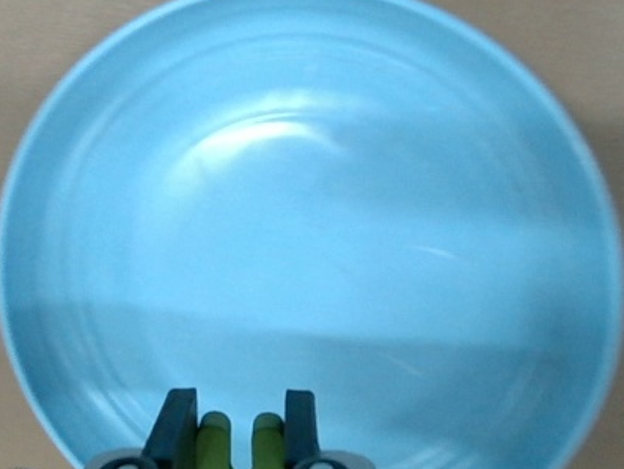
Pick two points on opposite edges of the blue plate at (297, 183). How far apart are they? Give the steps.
Physical size ~ 19.1 cm
Opposite edges: (2, 201), (623, 267)
Size in pixels = sqrt((623 - 2)**2 + (267 - 201)**2) = 624 px
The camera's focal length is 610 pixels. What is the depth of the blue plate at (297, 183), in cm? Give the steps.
Depth = focal length * physical size / size in pixels = 610 * 19.1 / 624 = 18.7 cm
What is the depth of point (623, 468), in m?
0.215
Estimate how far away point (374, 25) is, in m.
0.181
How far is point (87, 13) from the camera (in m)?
0.209
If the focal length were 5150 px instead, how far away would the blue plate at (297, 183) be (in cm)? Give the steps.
Depth = focal length * physical size / size in pixels = 5150 * 19.1 / 624 = 157.6 cm
